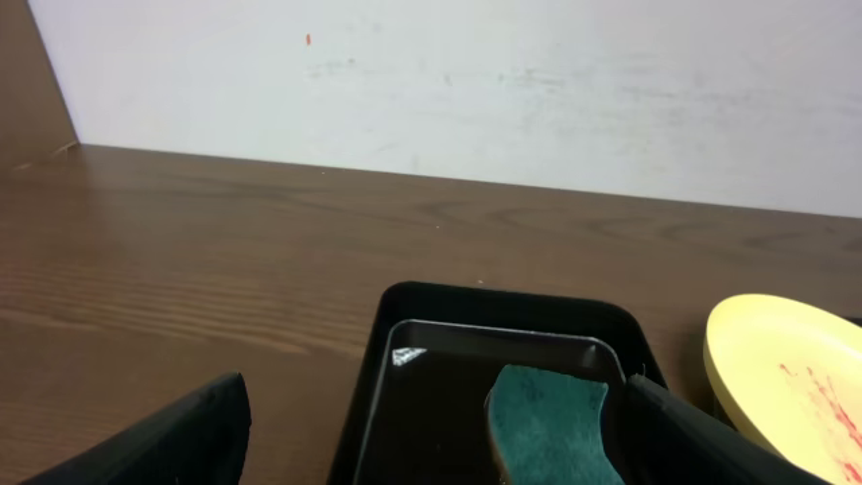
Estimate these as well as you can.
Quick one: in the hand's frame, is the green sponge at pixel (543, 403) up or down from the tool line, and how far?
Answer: down 5.1 inches
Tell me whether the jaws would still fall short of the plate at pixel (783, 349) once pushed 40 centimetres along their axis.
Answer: no
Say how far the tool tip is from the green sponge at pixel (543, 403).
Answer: 7.5 inches
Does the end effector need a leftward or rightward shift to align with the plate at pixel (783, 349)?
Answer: right
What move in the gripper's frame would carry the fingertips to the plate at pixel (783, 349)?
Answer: right 10.4 inches, down 5.7 inches, forward 7.4 inches
